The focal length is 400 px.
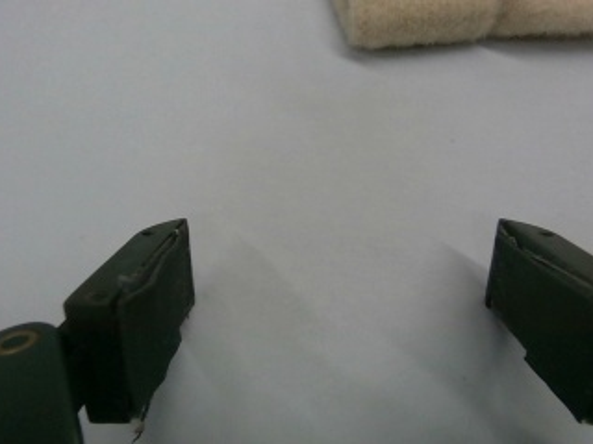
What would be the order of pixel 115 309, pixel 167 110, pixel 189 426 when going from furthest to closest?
pixel 167 110 > pixel 189 426 > pixel 115 309

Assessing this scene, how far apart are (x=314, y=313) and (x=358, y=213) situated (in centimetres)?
3.3

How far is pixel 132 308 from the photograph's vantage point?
0.065m

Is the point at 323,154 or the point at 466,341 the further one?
the point at 323,154

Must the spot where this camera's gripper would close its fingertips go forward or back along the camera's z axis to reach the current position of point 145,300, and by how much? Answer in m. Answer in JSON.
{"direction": "back", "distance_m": 0.043}

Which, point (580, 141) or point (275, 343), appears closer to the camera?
point (275, 343)

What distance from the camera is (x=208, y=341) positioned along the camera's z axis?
102 millimetres

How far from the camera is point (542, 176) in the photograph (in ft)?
0.403

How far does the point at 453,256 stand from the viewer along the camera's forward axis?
0.111m

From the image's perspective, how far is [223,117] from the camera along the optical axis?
0.138 m

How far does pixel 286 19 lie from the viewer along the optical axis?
0.163m

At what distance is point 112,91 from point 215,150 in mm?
49

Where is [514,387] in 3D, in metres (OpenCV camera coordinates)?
(0.053, 0.040, 0.095)

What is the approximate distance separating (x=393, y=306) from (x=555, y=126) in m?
0.086

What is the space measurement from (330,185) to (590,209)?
0.255 feet

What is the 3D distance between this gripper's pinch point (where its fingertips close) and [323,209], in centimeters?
1.3

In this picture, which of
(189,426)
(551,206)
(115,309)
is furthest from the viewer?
(551,206)

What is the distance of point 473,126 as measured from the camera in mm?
133

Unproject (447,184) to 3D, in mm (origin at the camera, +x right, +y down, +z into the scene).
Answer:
(46, -12, 122)

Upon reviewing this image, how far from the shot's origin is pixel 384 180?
0.124 metres

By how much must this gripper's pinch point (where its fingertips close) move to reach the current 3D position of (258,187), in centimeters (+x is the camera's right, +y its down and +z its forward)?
(-2.3, -1.7, 1.2)

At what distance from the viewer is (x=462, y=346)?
0.100 meters

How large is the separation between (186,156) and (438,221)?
0.265 ft

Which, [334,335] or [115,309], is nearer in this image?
[115,309]

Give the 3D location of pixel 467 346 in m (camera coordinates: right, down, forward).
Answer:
(0.043, 0.031, 0.100)

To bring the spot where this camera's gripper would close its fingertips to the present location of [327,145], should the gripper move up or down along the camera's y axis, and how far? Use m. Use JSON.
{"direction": "up", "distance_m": 0.031}

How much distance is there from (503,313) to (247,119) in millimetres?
97
